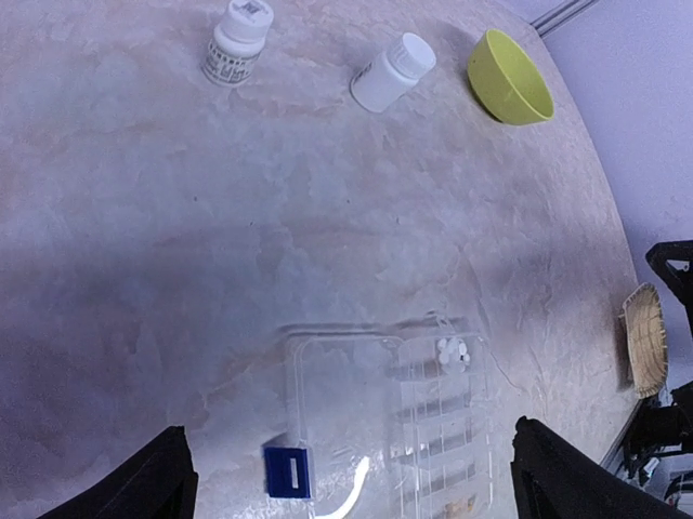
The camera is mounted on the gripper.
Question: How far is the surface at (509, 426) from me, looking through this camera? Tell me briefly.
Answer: It's roughly 10.1 inches from the lens.

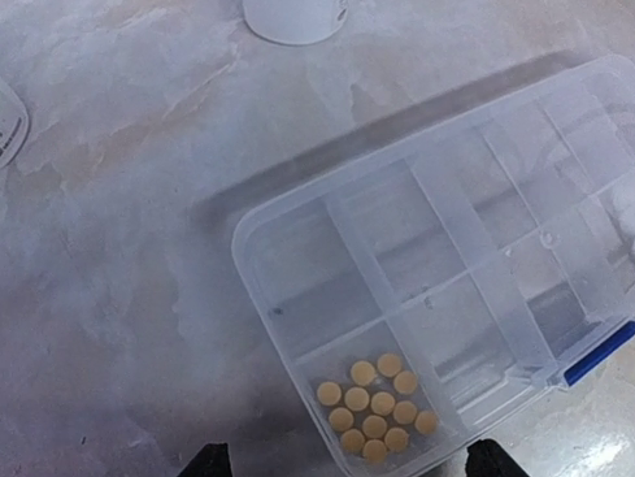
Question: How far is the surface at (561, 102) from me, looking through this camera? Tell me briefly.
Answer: It's roughly 4.9 inches from the lens.

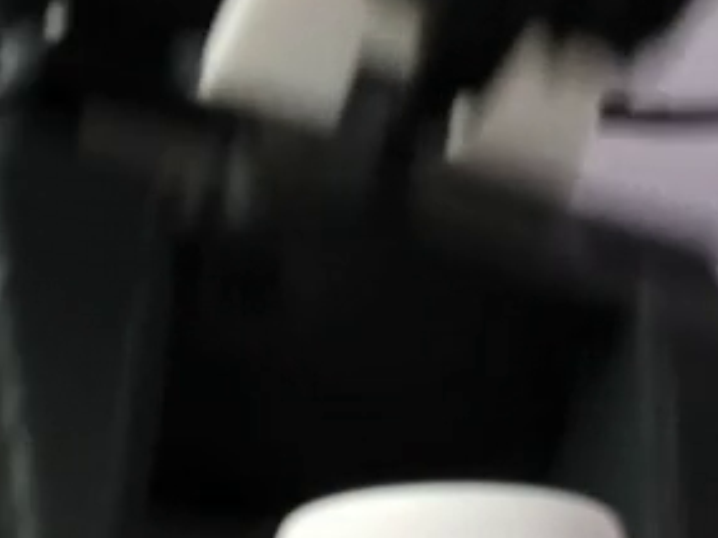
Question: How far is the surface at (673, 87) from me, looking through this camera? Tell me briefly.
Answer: It's roughly 33.8 inches from the lens.

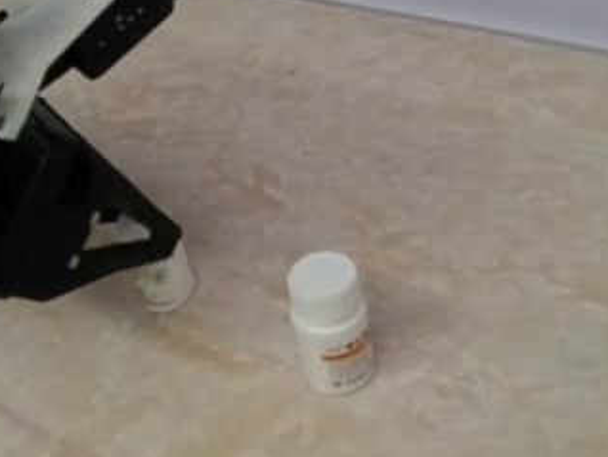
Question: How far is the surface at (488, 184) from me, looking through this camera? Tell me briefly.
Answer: It's roughly 20.7 inches from the lens.

